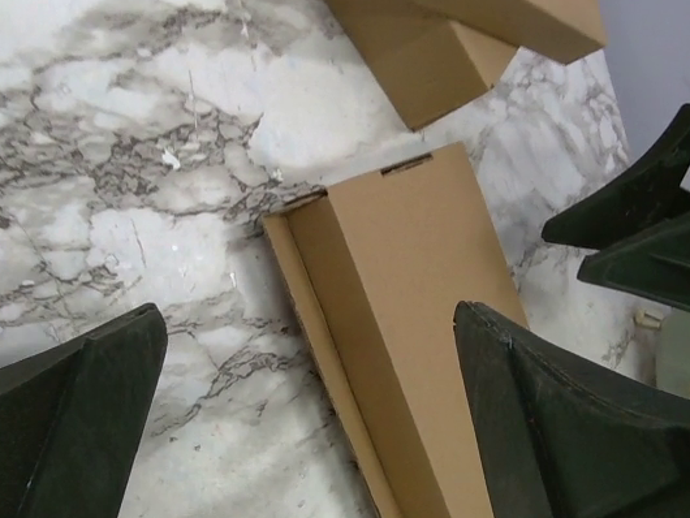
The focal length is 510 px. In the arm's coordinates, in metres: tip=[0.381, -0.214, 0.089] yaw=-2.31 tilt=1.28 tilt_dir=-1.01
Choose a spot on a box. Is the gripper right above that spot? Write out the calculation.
Box: at (379, 255)
Going straight down, the gripper lands at: (188, 339)
Error right in the picture ≈ 0.075 m
Error up in the picture ≈ 0.041 m
Picture right, in the arm's axes = (cos(yaw), sin(yaw)) = (cos(-2.31), sin(-2.31)) = (-0.674, -0.739)
Picture up, in the arm's axes = (-sin(yaw), cos(yaw)) = (0.739, -0.674)
Move = error right × picture right + error up × picture up = 0.075 × (-0.674, -0.739) + 0.041 × (0.739, -0.674) = (-0.020, -0.083) m
Target = tip + move = (0.381, -0.214) + (-0.020, -0.083) = (0.361, -0.297) m
Distance to move = √((-0.020)² + (-0.083)²) = 0.085 m
Lined up (within 0.02 m)? 0.085 ≥ 0.02, so no
